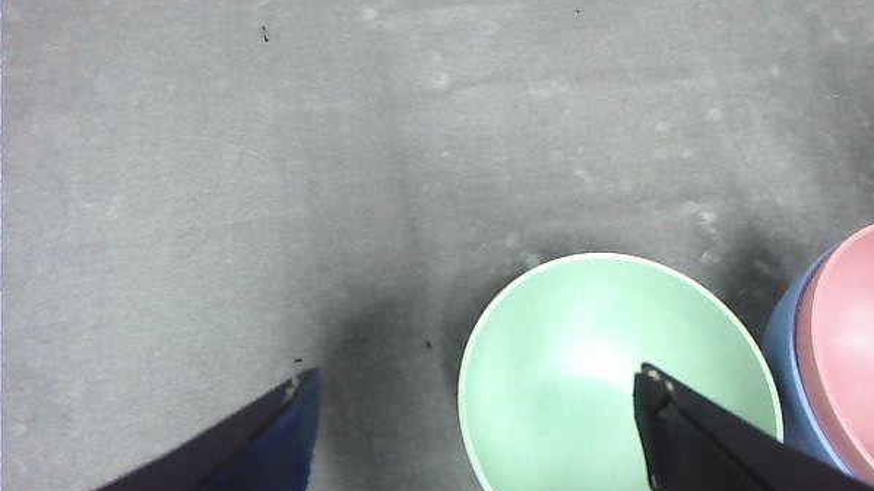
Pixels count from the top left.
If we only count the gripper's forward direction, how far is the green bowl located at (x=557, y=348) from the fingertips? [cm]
21.8 cm.
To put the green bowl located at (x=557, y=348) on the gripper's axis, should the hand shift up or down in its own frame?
Down.
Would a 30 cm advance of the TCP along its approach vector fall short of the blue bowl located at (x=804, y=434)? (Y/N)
N.
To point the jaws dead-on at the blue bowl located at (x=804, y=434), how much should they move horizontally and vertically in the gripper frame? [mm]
Right 152 mm / down 117 mm.
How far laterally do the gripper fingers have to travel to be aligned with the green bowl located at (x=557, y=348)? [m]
Right 0.045 m.
